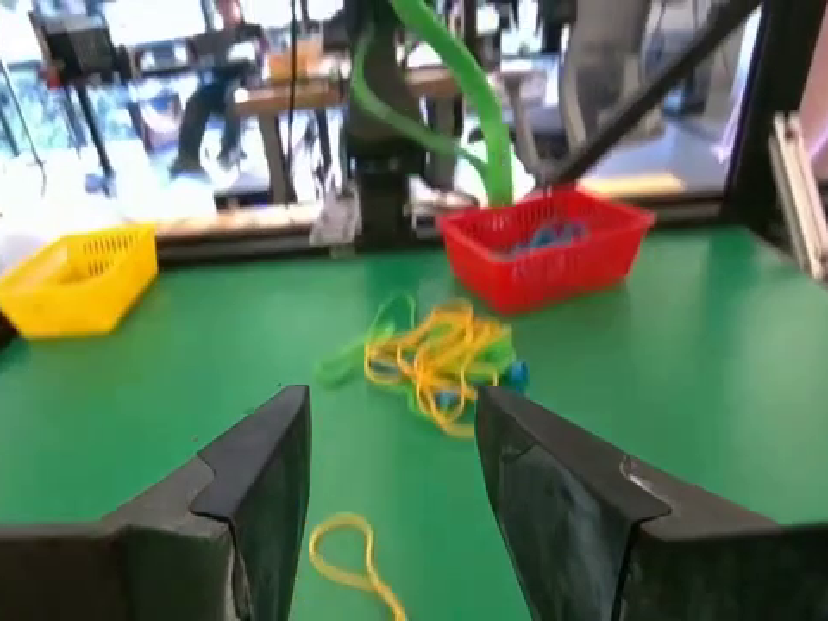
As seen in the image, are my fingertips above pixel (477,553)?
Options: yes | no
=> yes
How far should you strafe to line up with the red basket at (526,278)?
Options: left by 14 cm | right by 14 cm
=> right by 14 cm
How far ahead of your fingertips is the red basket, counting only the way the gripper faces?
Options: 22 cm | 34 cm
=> 34 cm
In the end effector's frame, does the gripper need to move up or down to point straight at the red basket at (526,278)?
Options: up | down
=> down
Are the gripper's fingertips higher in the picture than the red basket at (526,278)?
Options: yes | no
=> no
